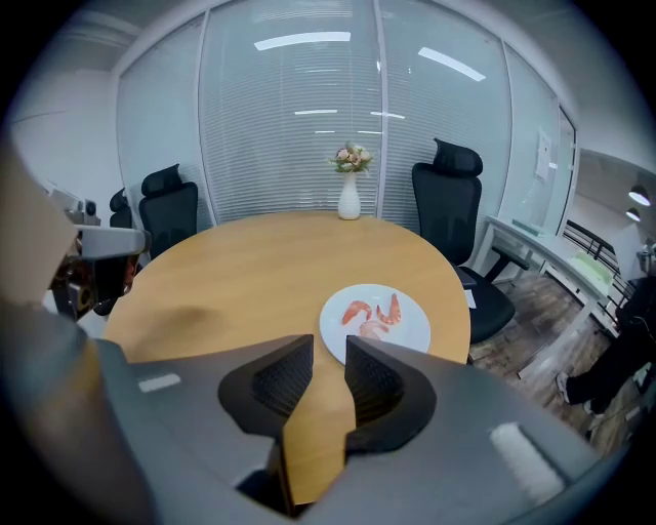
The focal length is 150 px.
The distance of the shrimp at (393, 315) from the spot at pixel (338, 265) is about 17.2 cm.
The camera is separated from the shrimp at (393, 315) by 21.1 cm.
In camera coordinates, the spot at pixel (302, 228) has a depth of 58.9 cm.
